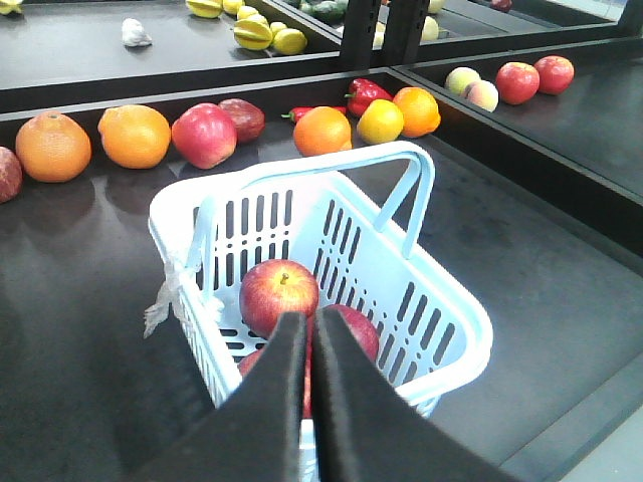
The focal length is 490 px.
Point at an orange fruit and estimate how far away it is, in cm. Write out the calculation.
Location: (52, 145)
Endpoints: (27, 173), (77, 123)
Size in pixels = sqrt((77 - 27)**2 + (173 - 123)**2) = 71 px
Actual size ~ 9.0 cm
Distance from the camera = focal length * actual size / size in pixels = 490 * 9.0 / 71 = 62.1 cm
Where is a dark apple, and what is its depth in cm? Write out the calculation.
Location: (555, 69)
Endpoints: (551, 56), (559, 93)
Size in pixels = sqrt((559 - 551)**2 + (93 - 56)**2) = 38 px
Actual size ~ 9.1 cm
Distance from the camera = focal length * actual size / size in pixels = 490 * 9.1 / 38 = 117.3 cm
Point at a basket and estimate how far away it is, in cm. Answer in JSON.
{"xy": [329, 240], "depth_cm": 51.7}
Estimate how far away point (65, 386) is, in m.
0.439
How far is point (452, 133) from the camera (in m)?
0.924
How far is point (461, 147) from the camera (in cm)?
91.4
